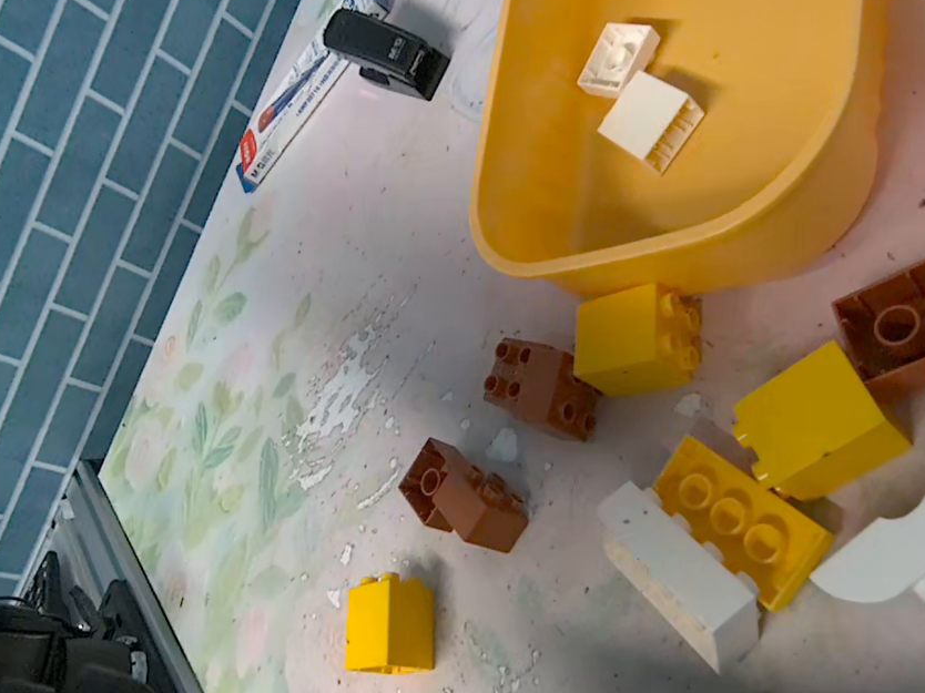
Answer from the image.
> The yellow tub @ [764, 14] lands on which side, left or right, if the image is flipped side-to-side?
left
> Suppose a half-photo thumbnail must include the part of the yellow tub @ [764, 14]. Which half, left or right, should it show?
right
